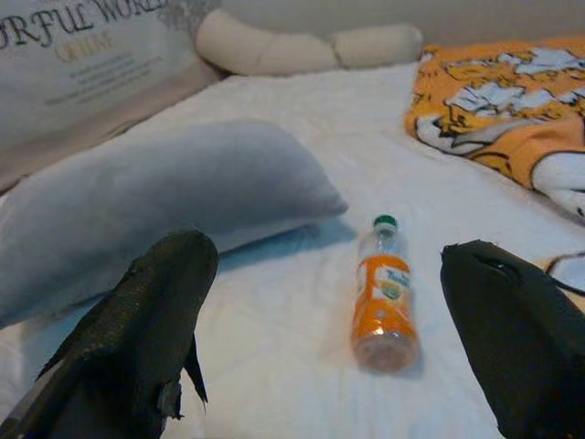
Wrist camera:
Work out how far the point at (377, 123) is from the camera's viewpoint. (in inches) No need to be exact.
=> 31 inches
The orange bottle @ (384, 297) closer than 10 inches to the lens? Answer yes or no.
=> no
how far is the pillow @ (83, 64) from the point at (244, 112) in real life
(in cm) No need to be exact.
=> 42 centimetres
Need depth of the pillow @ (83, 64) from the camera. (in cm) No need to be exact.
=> 93 centimetres
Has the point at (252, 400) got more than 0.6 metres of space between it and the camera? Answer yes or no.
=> no
